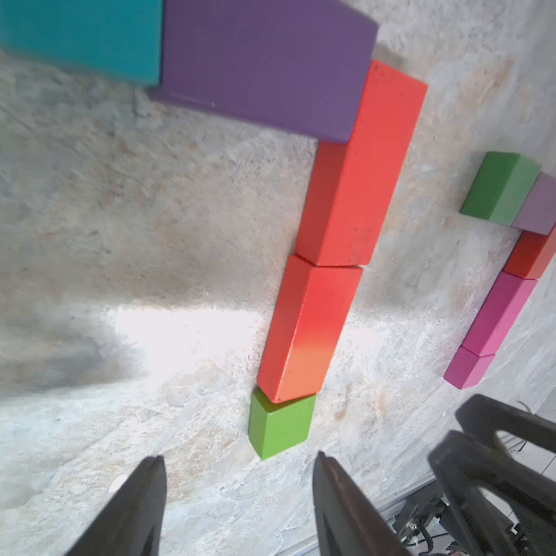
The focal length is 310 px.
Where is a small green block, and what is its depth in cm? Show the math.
Position in the image: (282, 423)
Endpoints: (248, 421), (309, 430)
Size in pixels = √((309 − 248)² + (430 − 421)²) = 62 px
True size ≈ 3.1 cm
Depth = focal length × true size / size in pixels = 310 × 3.1 / 62 = 15.5 cm
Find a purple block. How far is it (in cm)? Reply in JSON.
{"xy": [541, 205], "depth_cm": 17.5}
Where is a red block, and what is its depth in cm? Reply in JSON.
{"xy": [545, 240], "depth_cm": 20.0}
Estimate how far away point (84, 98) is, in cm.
7.2
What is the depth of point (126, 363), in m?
0.107
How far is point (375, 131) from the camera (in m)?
0.098
